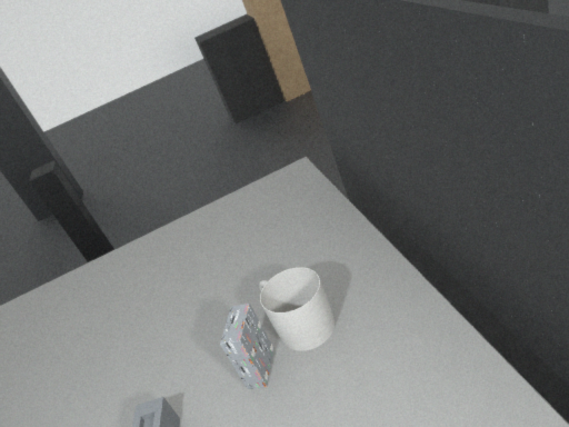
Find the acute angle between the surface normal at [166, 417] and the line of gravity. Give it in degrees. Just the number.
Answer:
88
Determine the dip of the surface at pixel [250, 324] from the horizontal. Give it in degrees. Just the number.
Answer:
89
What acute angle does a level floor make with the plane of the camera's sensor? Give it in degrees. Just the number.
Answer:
59
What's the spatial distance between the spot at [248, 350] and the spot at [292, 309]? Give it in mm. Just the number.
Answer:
146
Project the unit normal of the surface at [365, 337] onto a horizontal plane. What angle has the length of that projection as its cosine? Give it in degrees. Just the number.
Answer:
90
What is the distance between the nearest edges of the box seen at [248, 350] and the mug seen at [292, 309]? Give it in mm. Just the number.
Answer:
14
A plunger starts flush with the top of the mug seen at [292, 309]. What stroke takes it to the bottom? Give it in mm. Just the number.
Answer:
78
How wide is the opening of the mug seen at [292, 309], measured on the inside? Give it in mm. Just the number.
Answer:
89
